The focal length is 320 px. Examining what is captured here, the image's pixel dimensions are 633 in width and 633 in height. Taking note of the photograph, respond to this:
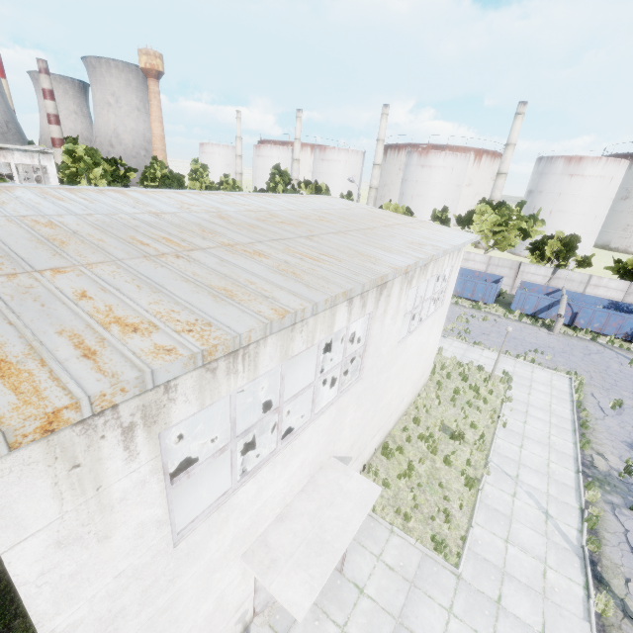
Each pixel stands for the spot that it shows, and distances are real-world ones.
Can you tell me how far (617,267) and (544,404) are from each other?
27.8 meters

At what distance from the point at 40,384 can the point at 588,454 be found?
18799mm

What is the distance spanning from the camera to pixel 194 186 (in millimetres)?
62500

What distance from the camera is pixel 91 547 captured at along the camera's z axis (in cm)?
334

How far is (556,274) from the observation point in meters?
33.0

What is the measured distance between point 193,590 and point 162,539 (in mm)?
1778

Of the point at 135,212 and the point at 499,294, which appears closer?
the point at 135,212

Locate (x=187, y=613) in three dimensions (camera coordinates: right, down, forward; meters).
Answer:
(-2.12, 4.88, 5.20)

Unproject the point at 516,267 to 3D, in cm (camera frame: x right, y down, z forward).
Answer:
(2205, -539, 3484)

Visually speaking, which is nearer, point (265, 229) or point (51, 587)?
point (51, 587)

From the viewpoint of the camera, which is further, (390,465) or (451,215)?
(451,215)

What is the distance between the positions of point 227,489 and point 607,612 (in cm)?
1076

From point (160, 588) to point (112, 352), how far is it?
3.83 meters

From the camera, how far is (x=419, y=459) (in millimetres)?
12320

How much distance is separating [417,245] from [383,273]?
4014mm

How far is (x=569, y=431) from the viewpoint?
15016 mm

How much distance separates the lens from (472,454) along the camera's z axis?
13.0 metres

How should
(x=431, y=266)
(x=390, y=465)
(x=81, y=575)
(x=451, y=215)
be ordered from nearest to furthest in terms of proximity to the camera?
(x=81, y=575), (x=431, y=266), (x=390, y=465), (x=451, y=215)

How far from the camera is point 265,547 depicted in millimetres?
6281

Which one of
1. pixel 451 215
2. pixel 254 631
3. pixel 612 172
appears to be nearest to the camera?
pixel 254 631

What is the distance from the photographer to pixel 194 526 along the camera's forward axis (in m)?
4.73

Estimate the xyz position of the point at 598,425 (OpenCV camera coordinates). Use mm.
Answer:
(13947, 5398, 15633)

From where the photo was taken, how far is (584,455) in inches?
538
